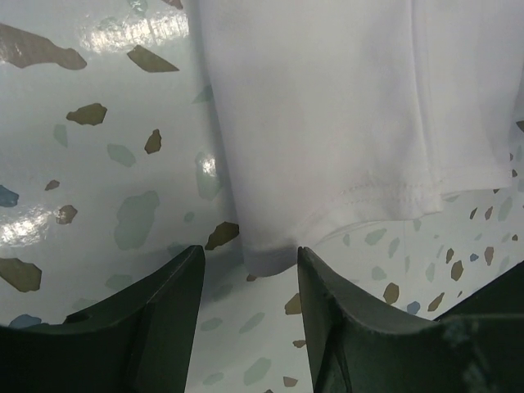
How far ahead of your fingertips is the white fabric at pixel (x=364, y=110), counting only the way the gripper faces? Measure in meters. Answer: 0.065 meters
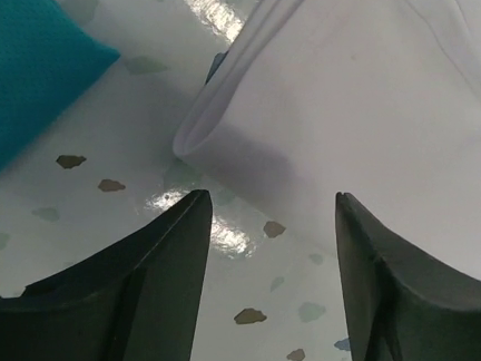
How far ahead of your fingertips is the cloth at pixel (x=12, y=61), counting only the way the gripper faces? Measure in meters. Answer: 0.010 meters
